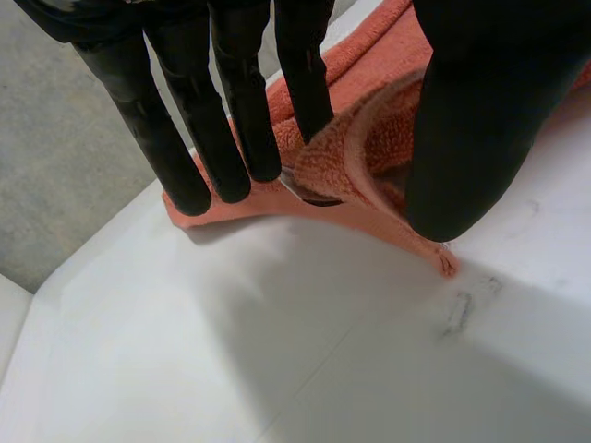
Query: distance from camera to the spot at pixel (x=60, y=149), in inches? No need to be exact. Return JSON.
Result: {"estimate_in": 21}
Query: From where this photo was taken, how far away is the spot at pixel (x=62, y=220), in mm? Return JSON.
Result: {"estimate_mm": 552}
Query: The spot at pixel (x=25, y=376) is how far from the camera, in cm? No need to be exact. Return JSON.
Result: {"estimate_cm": 32}
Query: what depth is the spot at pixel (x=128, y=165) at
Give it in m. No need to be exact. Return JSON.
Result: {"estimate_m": 0.58}
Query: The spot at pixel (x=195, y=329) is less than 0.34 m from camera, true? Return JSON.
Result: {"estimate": true}
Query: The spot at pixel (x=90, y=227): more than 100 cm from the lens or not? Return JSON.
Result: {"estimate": false}
